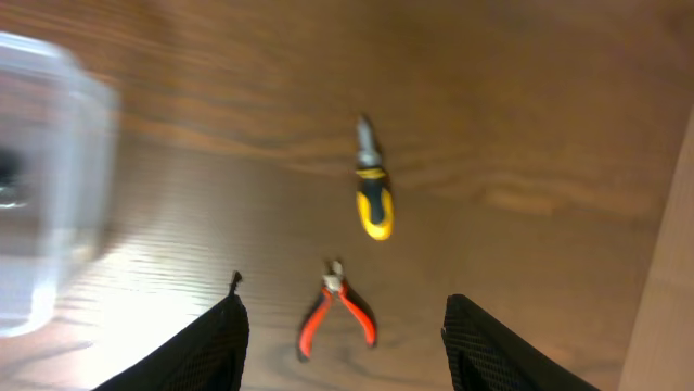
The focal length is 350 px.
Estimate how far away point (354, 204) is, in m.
0.364
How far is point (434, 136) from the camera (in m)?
0.374
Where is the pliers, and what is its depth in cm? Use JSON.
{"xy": [336, 287], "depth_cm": 36.7}
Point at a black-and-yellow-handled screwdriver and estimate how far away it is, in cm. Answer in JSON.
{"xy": [374, 199], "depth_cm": 34.0}
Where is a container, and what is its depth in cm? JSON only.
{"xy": [56, 103], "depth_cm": 29.4}
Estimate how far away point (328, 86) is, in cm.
34.3
